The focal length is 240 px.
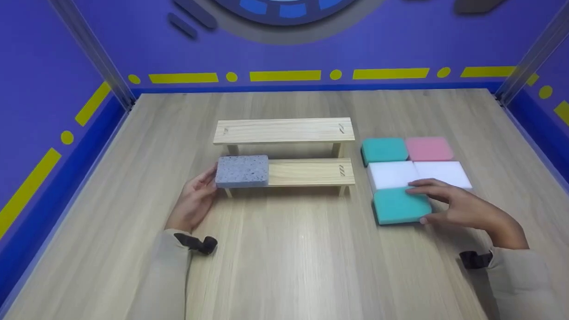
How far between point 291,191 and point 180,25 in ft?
1.718

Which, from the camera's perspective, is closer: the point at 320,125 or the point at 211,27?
the point at 320,125

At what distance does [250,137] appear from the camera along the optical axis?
0.517 metres

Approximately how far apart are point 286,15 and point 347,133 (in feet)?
1.143

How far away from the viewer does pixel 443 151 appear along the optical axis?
0.578 metres

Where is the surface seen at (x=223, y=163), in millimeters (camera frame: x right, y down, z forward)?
(-132, 8, 525)

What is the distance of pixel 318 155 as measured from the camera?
0.628 meters

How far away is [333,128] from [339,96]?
285 mm

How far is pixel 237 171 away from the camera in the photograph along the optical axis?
0.511 m

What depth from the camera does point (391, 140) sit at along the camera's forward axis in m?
0.605

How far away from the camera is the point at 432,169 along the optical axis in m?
0.552

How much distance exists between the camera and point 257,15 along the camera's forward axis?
1.998 ft

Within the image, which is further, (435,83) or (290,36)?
(435,83)

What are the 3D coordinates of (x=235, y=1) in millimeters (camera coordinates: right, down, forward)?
(-120, -388, 588)

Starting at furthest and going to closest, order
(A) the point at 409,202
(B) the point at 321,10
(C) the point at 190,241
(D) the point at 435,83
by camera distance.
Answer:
(D) the point at 435,83
(B) the point at 321,10
(A) the point at 409,202
(C) the point at 190,241

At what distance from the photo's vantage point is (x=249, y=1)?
58.8cm

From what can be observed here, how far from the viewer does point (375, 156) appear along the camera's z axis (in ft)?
1.898

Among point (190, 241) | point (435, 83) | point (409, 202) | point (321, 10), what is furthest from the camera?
point (435, 83)

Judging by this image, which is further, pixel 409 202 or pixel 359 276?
pixel 409 202

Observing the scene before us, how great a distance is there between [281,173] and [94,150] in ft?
1.908

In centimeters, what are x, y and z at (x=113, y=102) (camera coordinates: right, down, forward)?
(-55.5, -18.8, 78.6)

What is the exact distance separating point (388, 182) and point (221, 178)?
35.7 centimetres

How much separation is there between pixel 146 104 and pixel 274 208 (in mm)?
551
